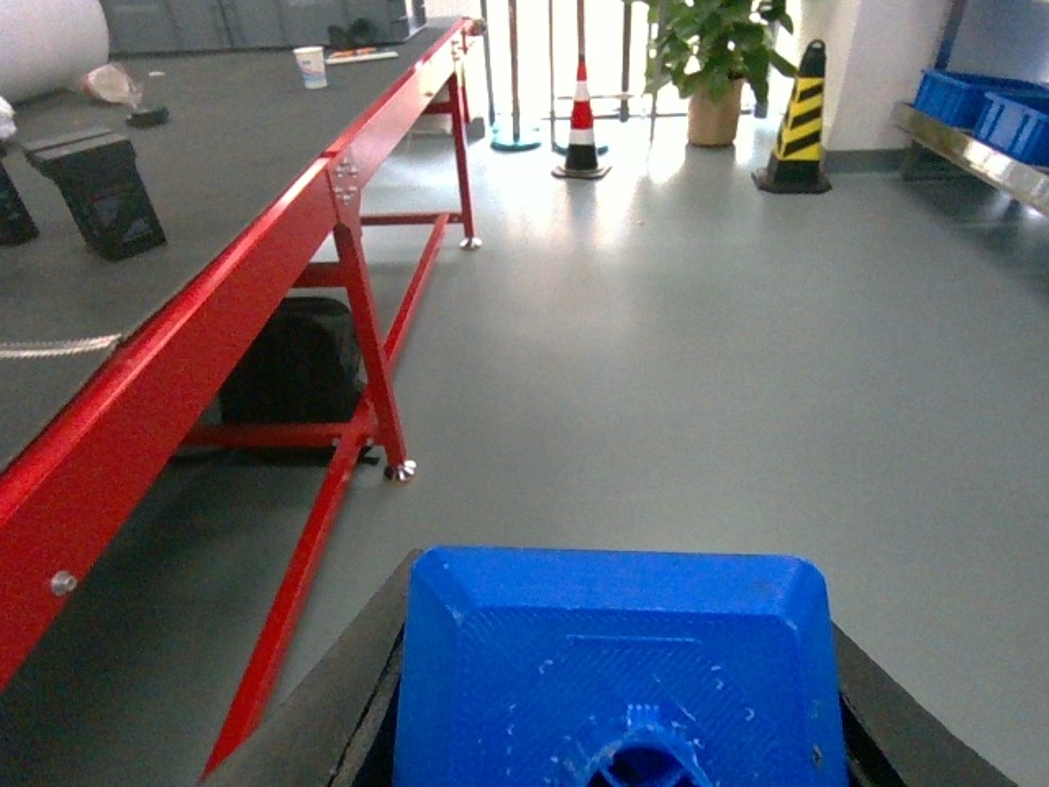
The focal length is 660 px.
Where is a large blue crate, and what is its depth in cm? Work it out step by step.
Location: (563, 668)
Edge pixels: (404, 667), (835, 667)
Span in the image = 835 − 404 = 431 px
Physical span ≈ 4.3 cm
Distance = focal length × physical span / span in the image = 660 × 4.3 / 431 = 6.6 cm
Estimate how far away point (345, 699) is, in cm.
6.8
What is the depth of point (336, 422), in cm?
163.7
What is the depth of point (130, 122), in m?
1.341
